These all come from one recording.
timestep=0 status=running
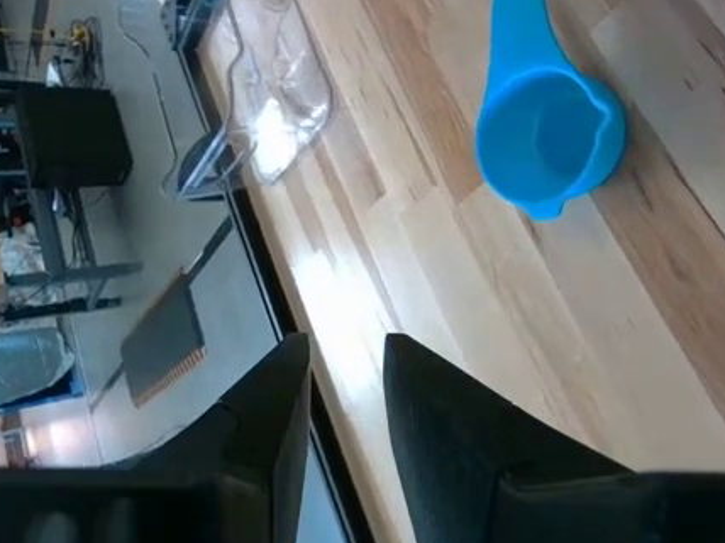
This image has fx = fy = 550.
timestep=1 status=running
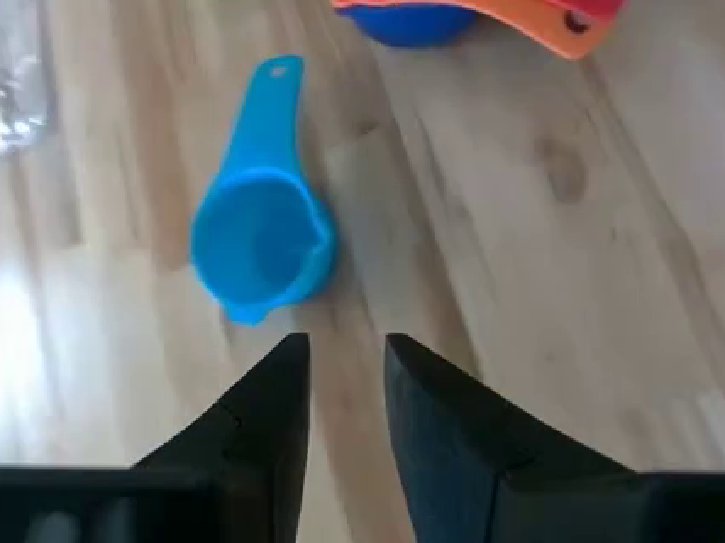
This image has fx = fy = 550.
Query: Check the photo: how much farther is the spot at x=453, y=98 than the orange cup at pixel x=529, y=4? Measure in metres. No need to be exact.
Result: 0.07 meters.
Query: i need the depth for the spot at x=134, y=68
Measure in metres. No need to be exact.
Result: 0.36 meters.
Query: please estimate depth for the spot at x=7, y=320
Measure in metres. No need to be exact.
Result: 0.37 meters.
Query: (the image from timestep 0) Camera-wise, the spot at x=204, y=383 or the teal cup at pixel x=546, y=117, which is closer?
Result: The teal cup at pixel x=546, y=117.
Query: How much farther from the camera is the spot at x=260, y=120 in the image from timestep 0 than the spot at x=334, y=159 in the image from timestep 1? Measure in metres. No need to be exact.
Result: 0.27 meters.
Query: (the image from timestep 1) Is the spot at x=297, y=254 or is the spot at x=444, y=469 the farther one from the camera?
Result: The spot at x=297, y=254.
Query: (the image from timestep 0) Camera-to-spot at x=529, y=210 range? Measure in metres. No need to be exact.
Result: 0.31 meters.
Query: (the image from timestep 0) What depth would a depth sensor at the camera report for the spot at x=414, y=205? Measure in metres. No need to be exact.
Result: 0.42 meters.
